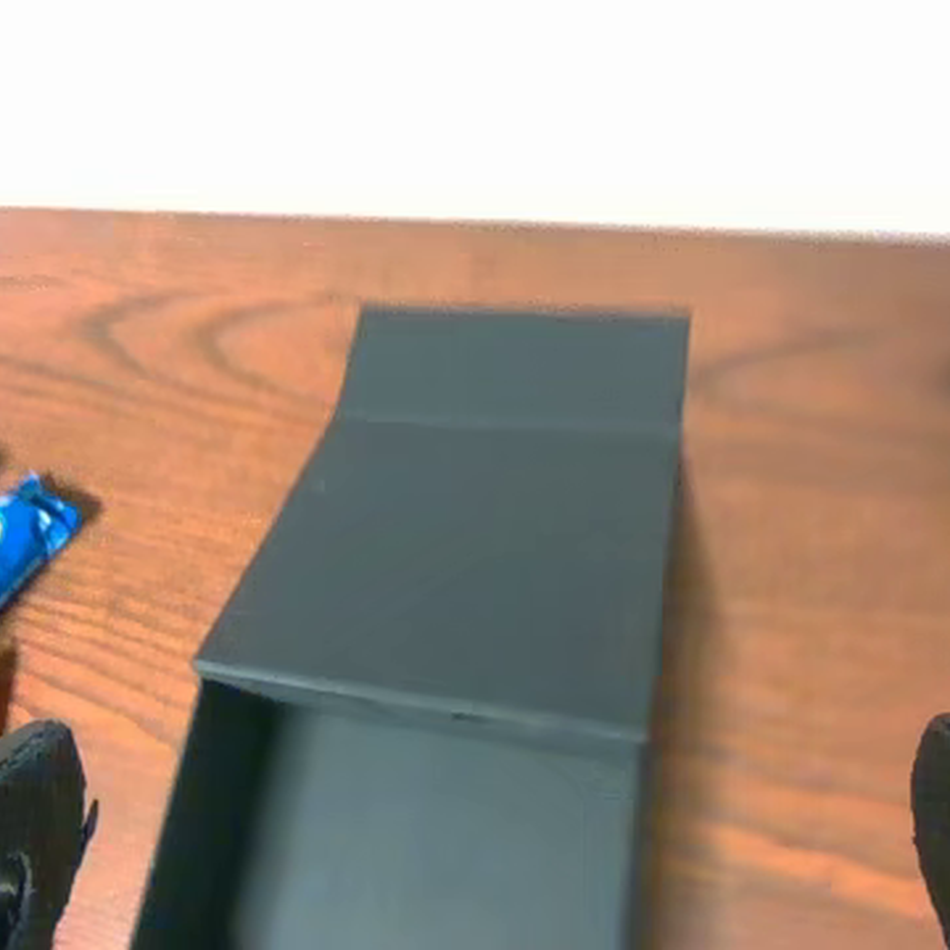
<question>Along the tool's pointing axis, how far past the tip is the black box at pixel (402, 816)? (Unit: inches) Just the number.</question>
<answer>9.3</answer>
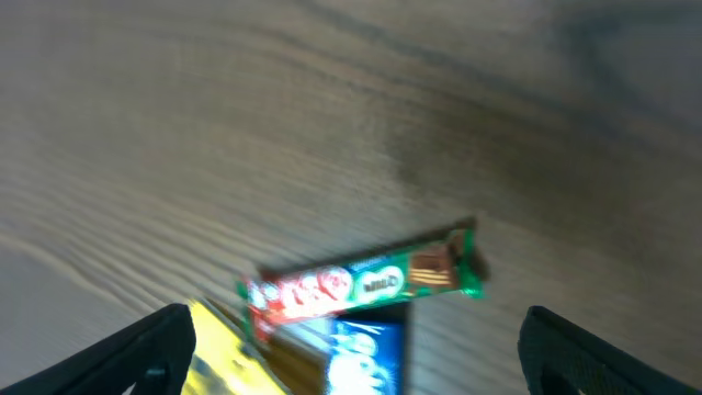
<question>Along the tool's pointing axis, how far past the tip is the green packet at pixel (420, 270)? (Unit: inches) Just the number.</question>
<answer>3.2</answer>
